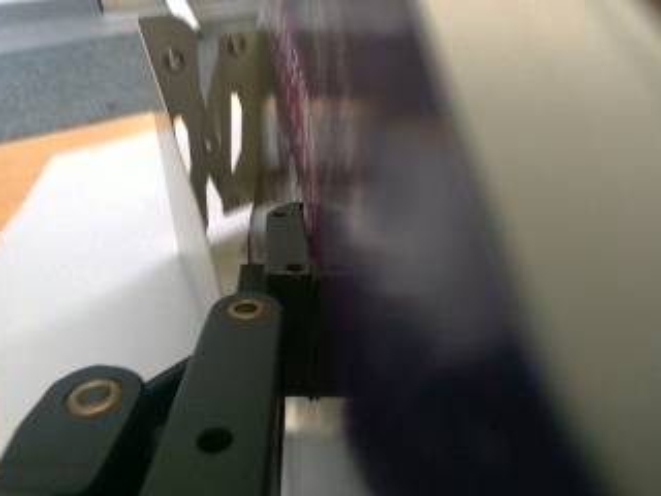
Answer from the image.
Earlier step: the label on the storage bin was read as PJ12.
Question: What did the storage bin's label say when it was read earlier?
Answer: PJ12

Question: What's the camera depth reading for point column 219, row 383? In centimetres, please. A rough figure will do. Say it as you would aloud.
Answer: Six centimetres.

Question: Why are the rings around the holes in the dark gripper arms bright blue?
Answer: They aren't blue; the rings are a brass or gold colour.

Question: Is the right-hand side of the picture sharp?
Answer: No, it's quite blurry.

Question: 40 centimetres: is the point seen at column 213, row 125 farther than that from the camera? Answer yes or no.
Answer: No.

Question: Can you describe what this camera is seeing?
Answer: Dark gripper linkages with brass-coloured rings reach in from the lower left, next to a large, blurry dark purple and pale surface on the right. Behind them are a metal piece with cut-out slots and a white sheet on an orange-brown surface. A grey-blue area is visible at the top left.

